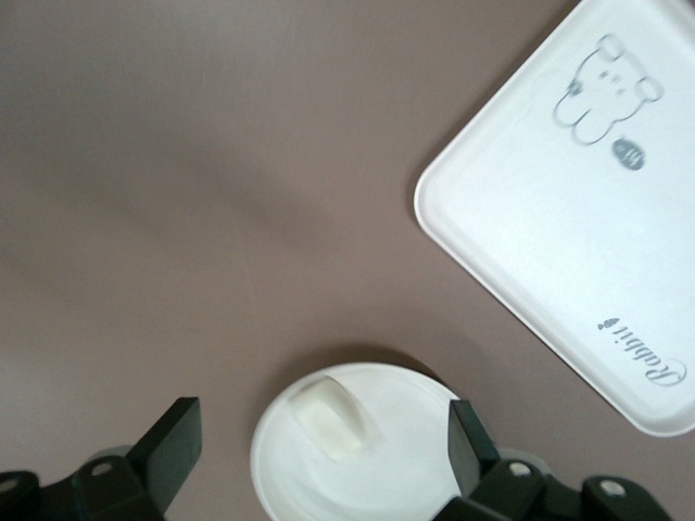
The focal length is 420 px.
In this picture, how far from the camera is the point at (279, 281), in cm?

From the lens, the point at (279, 281) is about 33.9 centimeters away.

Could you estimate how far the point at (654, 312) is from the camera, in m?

The camera is separated from the point at (654, 312) by 0.324 meters.

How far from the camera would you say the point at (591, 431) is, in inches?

The point at (591, 431) has a depth from the camera of 14.0 inches.

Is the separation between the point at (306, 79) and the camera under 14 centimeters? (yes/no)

no

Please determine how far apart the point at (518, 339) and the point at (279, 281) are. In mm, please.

The direct distance between the point at (518, 339) and the point at (279, 281) works out to 199 millimeters.

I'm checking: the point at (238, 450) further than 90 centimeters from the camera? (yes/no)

no

